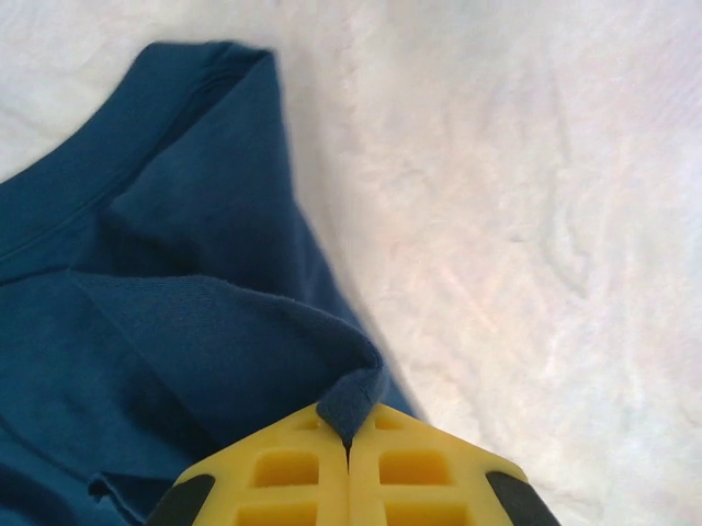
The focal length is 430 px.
Query: How far into the scene is the surface at (x=42, y=66), counting from the camera?
(A) 3.6 inches
(B) 6.4 inches
Result: (B) 6.4 inches
Query: The surface at (x=214, y=55) further away than the surface at (x=554, y=255)?
(A) No
(B) Yes
Result: (A) No
Query: If I'm looking through this camera, how far away is the surface at (x=635, y=63)?
(A) 11.3 inches
(B) 18.0 inches
Result: (A) 11.3 inches
Query: i need the depth for the surface at (x=547, y=425)
(A) 7.0 inches
(B) 12.4 inches
Result: (B) 12.4 inches
Query: Between the surface at (x=361, y=19) and the surface at (x=444, y=330), what's closest to the camera?
(A) the surface at (x=361, y=19)
(B) the surface at (x=444, y=330)
Result: (A) the surface at (x=361, y=19)
Query: Please determine how far apart the surface at (x=214, y=55) and the surface at (x=42, y=66) are.
(A) 4.8 inches
(B) 9.3 inches
(C) 2.5 inches
(D) 18.0 inches
Result: (C) 2.5 inches
